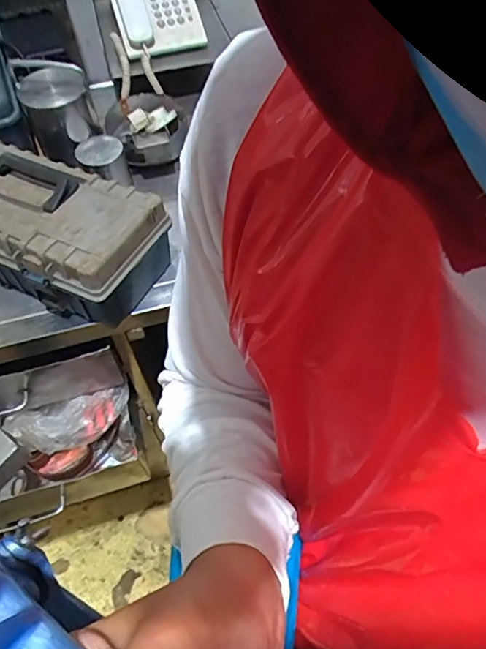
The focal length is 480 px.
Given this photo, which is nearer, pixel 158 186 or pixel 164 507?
pixel 158 186

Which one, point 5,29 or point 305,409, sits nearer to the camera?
point 305,409

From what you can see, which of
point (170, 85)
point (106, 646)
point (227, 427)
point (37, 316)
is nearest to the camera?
point (106, 646)

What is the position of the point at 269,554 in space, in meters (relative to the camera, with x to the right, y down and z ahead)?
(0.014, 0.118, 0.249)

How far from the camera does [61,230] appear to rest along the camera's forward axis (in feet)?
1.900

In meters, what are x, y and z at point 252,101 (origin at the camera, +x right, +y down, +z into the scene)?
(0.004, -0.101, 0.221)

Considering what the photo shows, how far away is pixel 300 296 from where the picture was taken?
0.718 ft

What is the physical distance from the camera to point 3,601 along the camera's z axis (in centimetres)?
16.8

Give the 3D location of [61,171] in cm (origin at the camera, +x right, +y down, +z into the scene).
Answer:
(-24.0, -20.1, 64.6)

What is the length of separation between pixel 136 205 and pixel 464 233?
1.697 ft

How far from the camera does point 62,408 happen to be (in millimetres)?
795

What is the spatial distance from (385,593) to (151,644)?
175mm

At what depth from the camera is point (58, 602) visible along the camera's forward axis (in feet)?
0.738

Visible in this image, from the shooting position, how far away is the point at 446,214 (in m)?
0.148

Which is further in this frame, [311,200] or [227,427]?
[227,427]

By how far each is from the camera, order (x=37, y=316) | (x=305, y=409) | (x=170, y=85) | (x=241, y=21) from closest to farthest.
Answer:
(x=305, y=409) < (x=37, y=316) < (x=170, y=85) < (x=241, y=21)

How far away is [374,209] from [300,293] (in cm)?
4.8

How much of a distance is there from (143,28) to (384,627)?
0.931 metres

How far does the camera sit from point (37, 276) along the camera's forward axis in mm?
588

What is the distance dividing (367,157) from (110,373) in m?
0.679

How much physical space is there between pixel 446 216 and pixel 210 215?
133 millimetres

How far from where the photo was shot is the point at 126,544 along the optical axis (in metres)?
1.291

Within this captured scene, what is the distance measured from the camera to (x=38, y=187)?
2.052ft
